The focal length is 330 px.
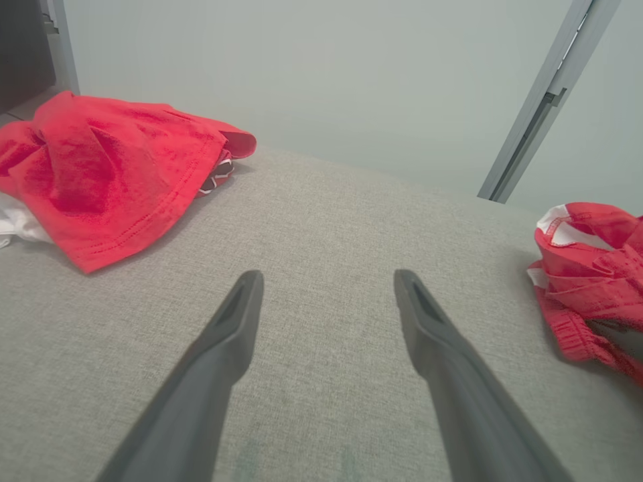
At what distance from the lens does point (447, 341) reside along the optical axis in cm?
7.2

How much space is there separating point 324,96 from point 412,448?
0.652 m

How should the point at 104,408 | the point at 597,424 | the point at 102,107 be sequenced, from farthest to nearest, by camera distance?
the point at 102,107
the point at 597,424
the point at 104,408

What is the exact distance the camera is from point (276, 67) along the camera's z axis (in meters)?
0.666

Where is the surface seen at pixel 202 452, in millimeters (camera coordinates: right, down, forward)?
(-23, 41, 65)

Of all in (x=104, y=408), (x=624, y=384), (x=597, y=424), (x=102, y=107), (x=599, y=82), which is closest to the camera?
(x=104, y=408)

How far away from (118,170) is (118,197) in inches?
0.76

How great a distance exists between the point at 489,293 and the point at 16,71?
193.2cm

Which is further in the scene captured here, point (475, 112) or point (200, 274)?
point (475, 112)

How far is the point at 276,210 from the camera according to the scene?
307 millimetres

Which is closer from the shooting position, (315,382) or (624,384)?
(315,382)

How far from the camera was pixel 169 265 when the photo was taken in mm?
234

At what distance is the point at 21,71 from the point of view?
1379 mm

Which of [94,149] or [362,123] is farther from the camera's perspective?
[362,123]

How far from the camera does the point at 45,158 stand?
0.692 ft

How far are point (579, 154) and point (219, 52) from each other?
764 mm

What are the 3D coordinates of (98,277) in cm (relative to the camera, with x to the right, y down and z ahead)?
(-14.4, 2.4, 21.9)

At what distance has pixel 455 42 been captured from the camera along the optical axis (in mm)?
582

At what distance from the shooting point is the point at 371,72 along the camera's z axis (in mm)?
637

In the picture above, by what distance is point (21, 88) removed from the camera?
4.576 feet

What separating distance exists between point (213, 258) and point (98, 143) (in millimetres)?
107

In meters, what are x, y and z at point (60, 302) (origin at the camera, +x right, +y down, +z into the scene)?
(-0.156, 0.037, 0.201)
